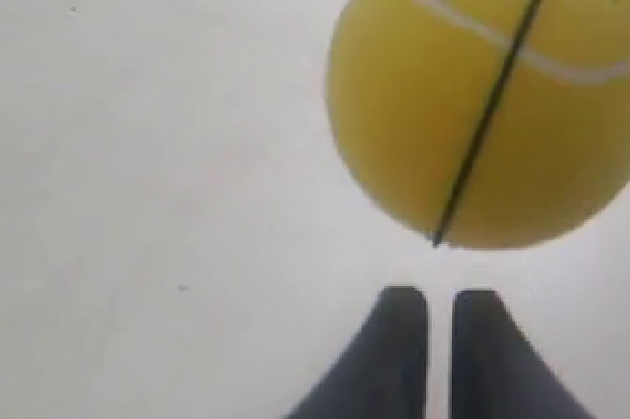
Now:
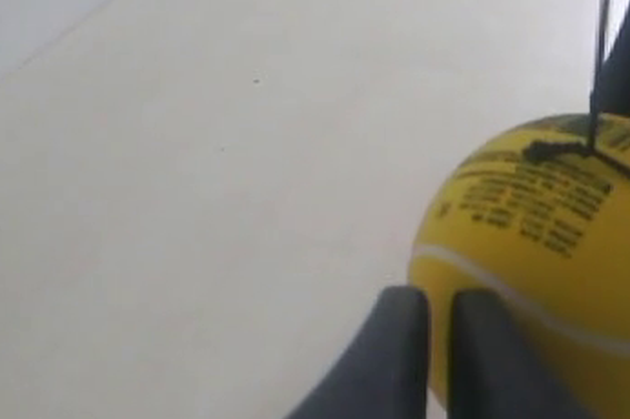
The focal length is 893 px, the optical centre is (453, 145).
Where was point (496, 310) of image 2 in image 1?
on the gripper
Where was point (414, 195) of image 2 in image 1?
[216, 154]
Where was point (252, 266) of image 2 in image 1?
[33, 191]
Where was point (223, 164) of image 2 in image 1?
[20, 86]
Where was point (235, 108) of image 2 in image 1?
[45, 34]
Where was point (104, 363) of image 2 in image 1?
out of view
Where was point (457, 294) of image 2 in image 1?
on the gripper
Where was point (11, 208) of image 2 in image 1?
out of view
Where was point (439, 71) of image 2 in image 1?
[266, 43]
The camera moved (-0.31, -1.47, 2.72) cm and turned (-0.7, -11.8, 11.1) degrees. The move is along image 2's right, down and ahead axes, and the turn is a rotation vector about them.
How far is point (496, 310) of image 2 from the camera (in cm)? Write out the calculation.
Same point in image 1: it moves with the camera, so can't triangulate
Depth ≈ 10.8 cm
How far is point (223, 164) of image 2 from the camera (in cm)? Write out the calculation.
Same point in image 1: (20, 86)
Lens distortion: small
With the camera's turn undone = (20, 86) rotated by (0.7, 11.8, -11.1) degrees = (224, 141)
Disparity in y = 141 − 164 = -23 px
Pixels from centre = 141 − 145 = -4 px
Depth = (focal length × move down − pixels from centre × move ahead) / disparity = (893 × (-1.47) − (-4) × 2.72) / (-23) = (-1312.71 − (-10.88)) / (-23) = -1301.83 / (-23) = 56.6 cm
